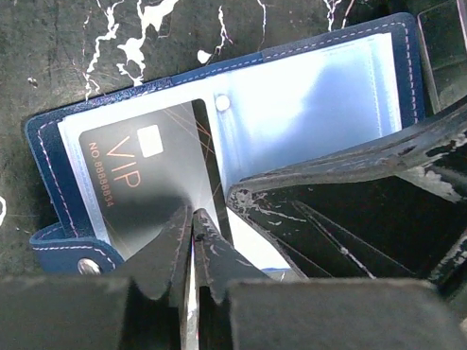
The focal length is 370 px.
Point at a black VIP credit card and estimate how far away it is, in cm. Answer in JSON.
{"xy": [151, 163], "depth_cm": 14.4}
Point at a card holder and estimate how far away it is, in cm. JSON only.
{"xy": [395, 28], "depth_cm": 13.6}
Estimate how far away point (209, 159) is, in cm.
15.7
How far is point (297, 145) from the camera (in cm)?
15.5
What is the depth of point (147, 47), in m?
0.15
